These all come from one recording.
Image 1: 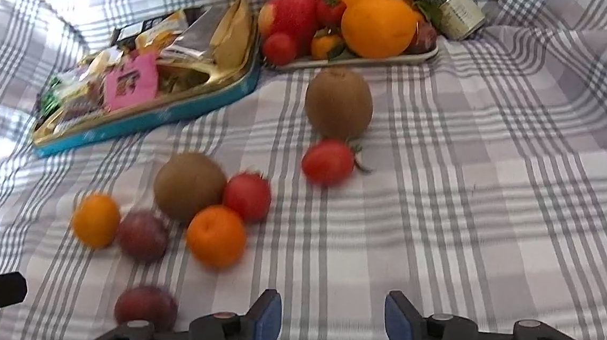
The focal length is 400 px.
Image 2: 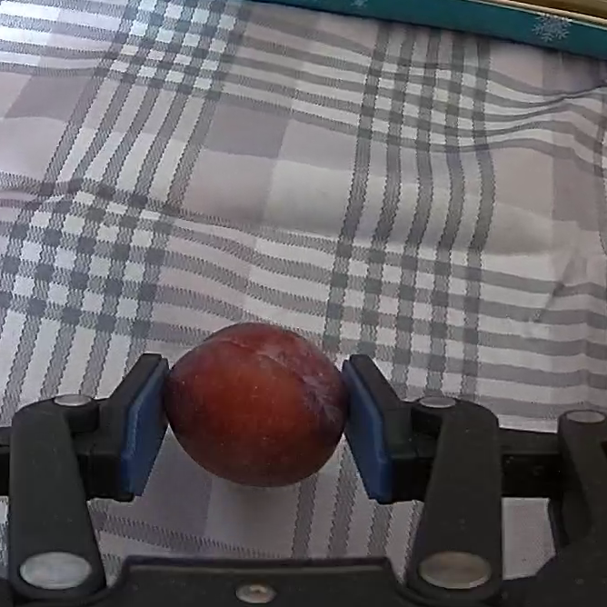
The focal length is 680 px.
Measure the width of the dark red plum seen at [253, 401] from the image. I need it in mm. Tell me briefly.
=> Probably around 36mm.
